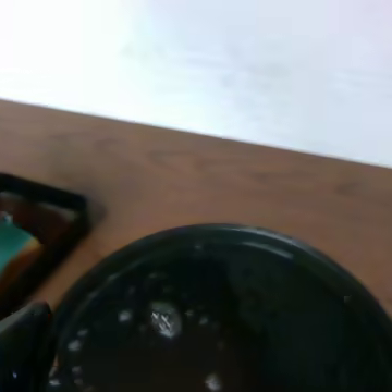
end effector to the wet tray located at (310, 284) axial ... 25.8 centimetres
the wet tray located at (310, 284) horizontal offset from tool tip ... right 10.5 centimetres
